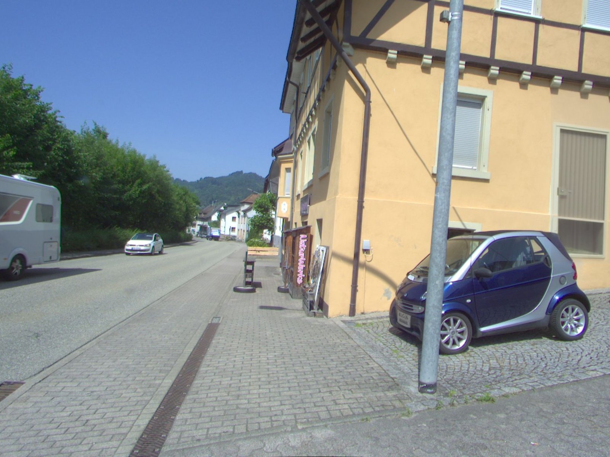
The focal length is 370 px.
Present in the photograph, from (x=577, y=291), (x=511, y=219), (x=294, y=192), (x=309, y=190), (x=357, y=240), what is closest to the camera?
(x=577, y=291)

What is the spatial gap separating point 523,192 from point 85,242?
24549mm

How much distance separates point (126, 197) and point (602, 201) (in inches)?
1489

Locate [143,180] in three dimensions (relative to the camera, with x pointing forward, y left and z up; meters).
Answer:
(39.36, 16.63, 4.72)

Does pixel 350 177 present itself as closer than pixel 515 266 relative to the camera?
No

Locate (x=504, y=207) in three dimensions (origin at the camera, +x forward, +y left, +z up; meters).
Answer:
(7.92, -4.30, 0.43)

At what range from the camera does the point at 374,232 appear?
24.6 ft

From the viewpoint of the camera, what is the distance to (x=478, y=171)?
310 inches

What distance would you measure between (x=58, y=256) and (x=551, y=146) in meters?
14.5

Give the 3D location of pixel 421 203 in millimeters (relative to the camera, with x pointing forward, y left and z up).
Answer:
(7645, -2417, 503)

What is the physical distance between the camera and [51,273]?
12.3m

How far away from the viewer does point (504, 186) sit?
7.89m

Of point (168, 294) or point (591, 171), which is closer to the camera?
point (591, 171)

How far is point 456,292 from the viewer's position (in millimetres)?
4798

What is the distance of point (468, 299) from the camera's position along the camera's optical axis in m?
4.82

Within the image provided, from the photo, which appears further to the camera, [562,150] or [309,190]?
[309,190]

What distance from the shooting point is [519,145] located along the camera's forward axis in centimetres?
793

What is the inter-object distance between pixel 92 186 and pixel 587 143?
2692cm

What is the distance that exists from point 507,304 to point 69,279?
11.5m

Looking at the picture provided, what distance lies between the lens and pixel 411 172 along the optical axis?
762 cm

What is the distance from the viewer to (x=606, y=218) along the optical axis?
27.0 feet

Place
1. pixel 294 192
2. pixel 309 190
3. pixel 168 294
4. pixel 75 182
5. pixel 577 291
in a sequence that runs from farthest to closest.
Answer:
pixel 75 182 > pixel 294 192 > pixel 309 190 > pixel 168 294 > pixel 577 291

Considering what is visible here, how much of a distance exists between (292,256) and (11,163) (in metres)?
14.3
